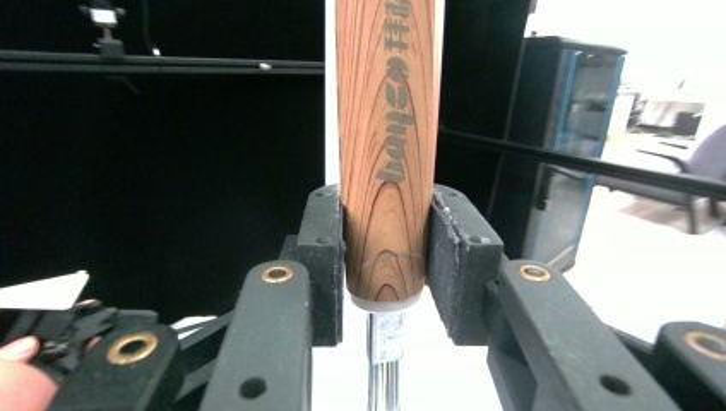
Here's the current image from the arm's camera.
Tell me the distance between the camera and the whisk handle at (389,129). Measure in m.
0.086
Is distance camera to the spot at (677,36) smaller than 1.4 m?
no
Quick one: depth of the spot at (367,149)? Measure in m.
0.088
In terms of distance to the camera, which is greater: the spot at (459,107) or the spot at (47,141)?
spot at (459,107)
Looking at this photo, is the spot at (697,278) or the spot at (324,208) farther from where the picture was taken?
spot at (697,278)
